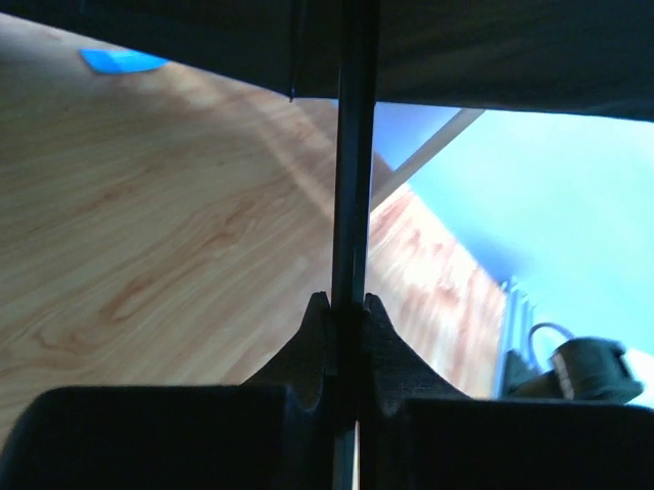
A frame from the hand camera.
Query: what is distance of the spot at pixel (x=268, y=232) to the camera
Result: Around 466 mm
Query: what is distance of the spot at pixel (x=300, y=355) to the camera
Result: Around 92 mm
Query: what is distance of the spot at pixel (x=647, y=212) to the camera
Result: Around 677 mm
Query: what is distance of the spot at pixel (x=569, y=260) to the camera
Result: Around 766 mm
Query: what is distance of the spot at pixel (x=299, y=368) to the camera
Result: Around 85 mm
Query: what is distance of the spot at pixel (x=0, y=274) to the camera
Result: Around 286 mm
